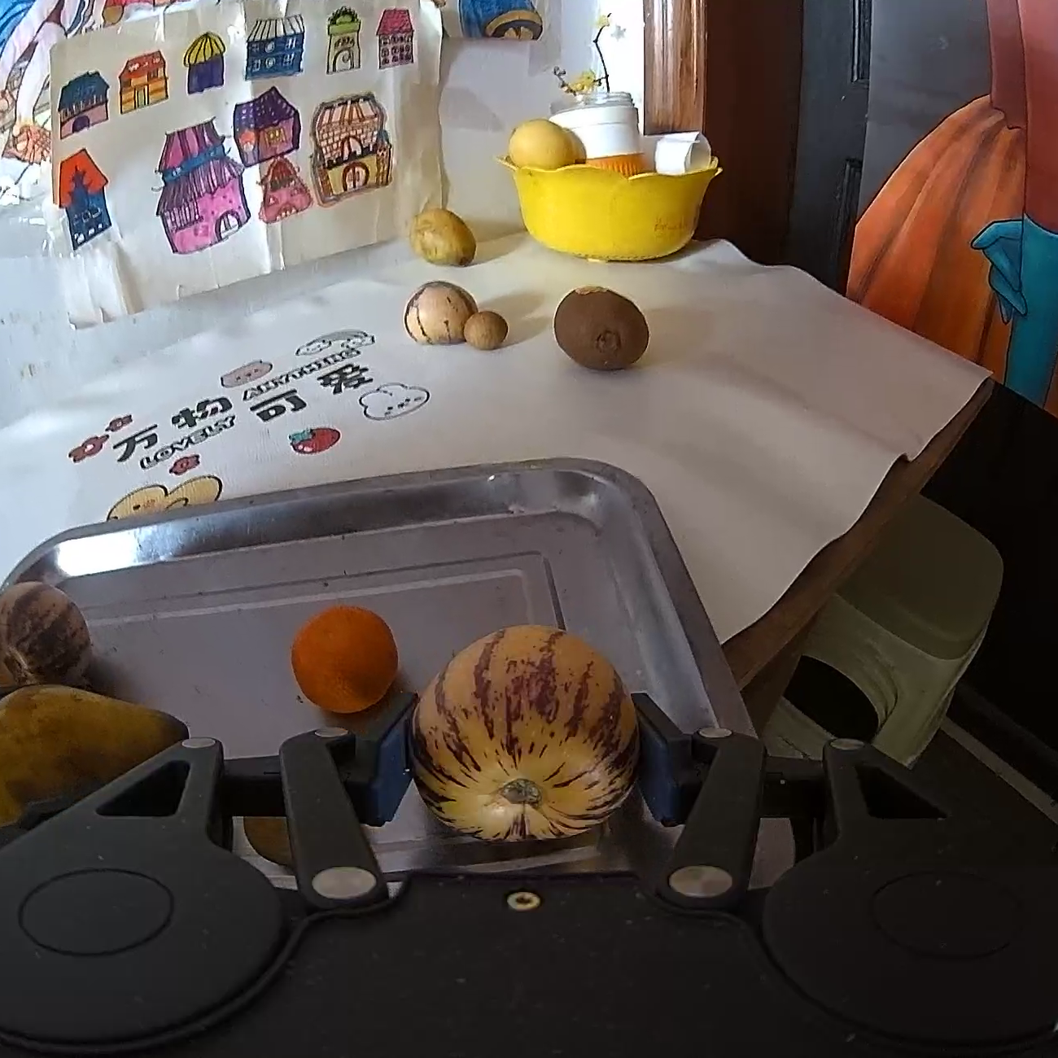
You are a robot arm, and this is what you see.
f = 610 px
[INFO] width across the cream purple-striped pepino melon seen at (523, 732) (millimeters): 44
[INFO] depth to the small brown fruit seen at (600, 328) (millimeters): 333
